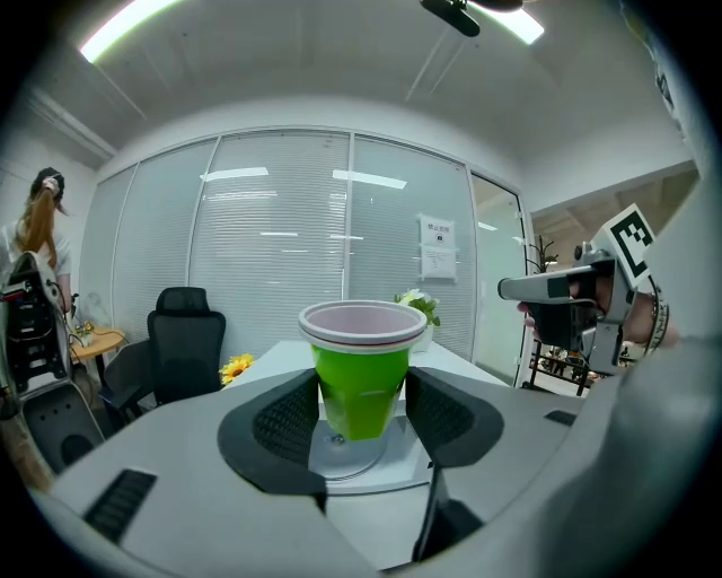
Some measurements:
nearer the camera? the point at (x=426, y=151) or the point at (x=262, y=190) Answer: the point at (x=262, y=190)
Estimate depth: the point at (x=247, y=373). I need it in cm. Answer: 24.9 cm
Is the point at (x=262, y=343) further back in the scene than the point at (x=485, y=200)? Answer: no
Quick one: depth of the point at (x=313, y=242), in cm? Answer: 107.9 cm
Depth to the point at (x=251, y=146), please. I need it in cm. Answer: 99.0 cm
